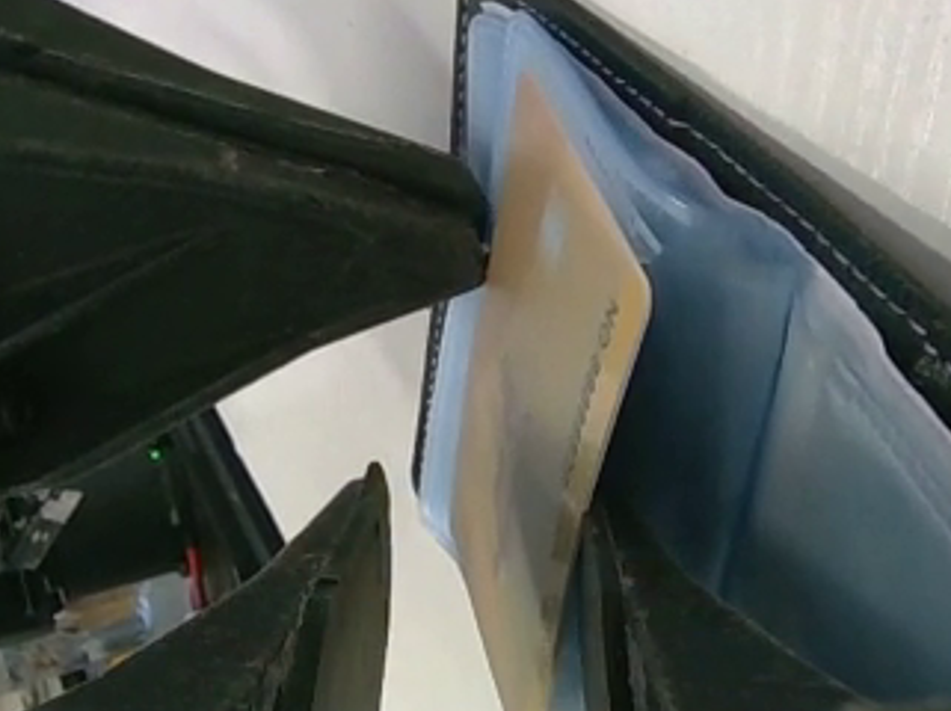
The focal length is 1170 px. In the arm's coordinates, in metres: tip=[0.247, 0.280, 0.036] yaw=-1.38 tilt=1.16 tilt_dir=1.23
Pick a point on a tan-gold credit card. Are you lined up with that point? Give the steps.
Tan-gold credit card: pixel (564, 315)
Spot straight below the gripper: (515, 498)
Error right in the picture ≈ 0.010 m
Error up in the picture ≈ 0.028 m
Picture right, in the arm's axes = (cos(yaw), sin(yaw)) = (cos(-1.38), sin(-1.38)) = (0.190, -0.982)
Picture up, in the arm's axes = (-sin(yaw), cos(yaw)) = (0.982, 0.190)
Move = error right · picture right + error up · picture up = 0.010 · (0.190, -0.982) + 0.028 · (0.982, 0.190) = (0.029, -0.005) m
New position = tip + move = (0.247, 0.280) + (0.029, -0.005) = (0.276, 0.275) m
Distance to move = √(0.029² + (-0.005)²) = 0.029 m
Lined up (within 0.02 m)? 0.029 ≥ 0.02, so no
